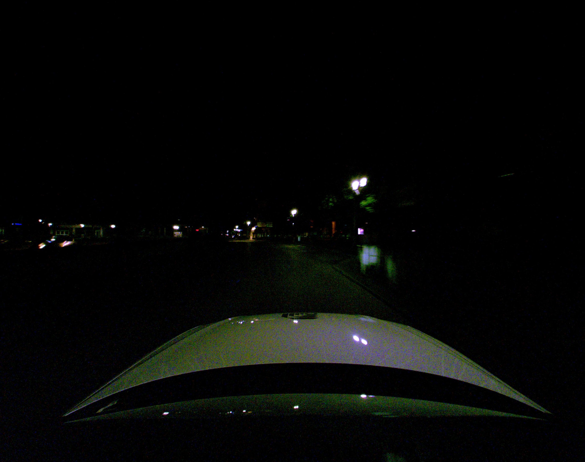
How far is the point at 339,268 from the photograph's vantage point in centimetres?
851

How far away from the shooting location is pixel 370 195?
18.5 metres

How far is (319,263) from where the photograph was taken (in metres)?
10.4

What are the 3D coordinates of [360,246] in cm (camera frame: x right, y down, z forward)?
(269, 70, 928)

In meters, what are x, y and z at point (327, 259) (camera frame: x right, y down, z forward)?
(1.69, 1.60, 11.96)

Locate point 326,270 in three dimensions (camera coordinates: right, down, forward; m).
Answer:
(1.21, 1.59, 8.73)

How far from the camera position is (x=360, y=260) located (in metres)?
9.14

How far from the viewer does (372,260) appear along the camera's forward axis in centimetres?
925

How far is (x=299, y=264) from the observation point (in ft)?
34.4

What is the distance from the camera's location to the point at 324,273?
8028 millimetres

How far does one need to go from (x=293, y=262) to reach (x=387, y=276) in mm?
5190

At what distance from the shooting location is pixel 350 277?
6970 mm

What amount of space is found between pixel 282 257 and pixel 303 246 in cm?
967

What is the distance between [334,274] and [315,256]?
5.74 m

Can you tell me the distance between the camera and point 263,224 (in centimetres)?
5268
